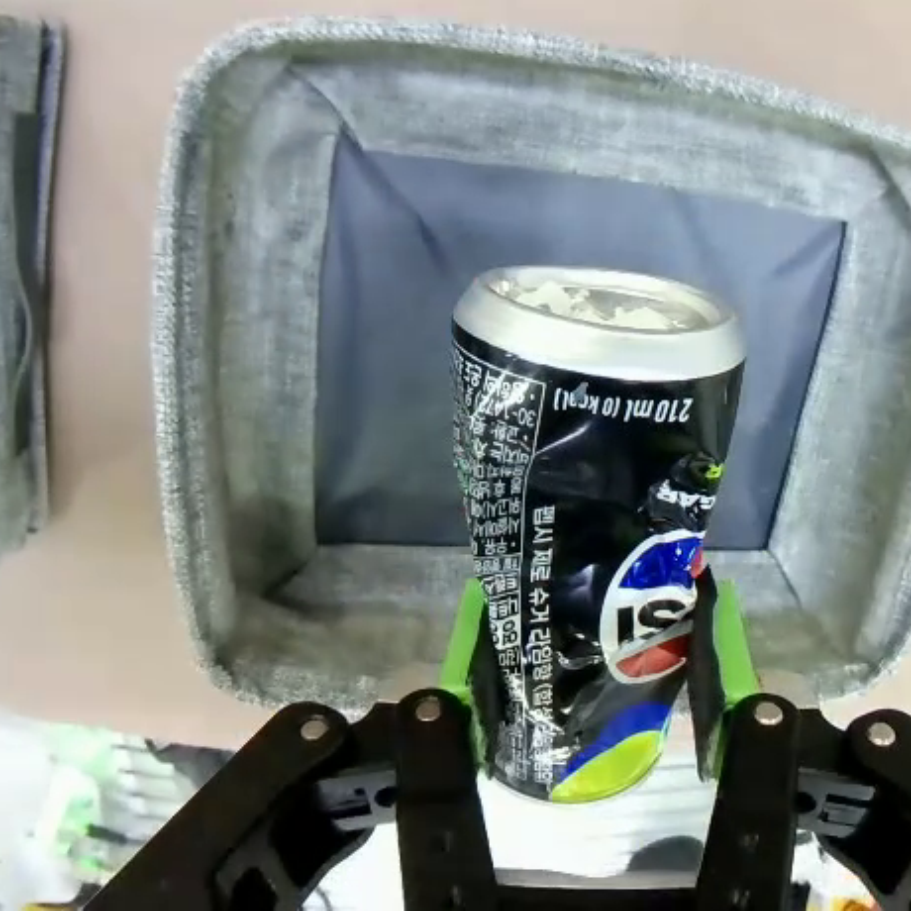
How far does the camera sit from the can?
Approximately 10.2 cm

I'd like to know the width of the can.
Approximately 4.1 cm

